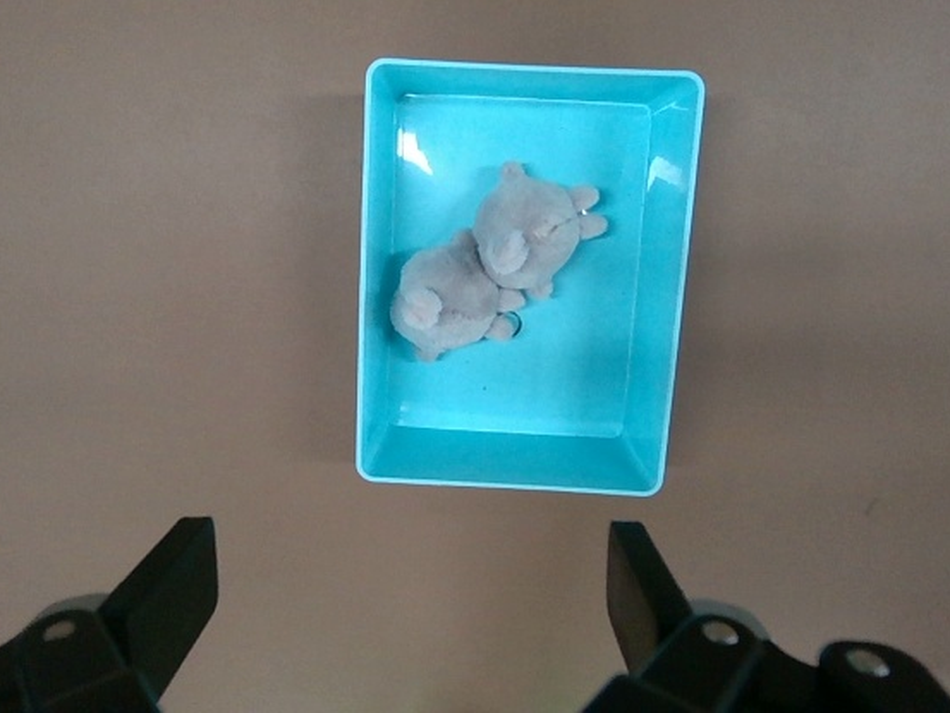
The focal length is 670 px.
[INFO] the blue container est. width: 24.6 centimetres
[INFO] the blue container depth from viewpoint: 61.8 centimetres
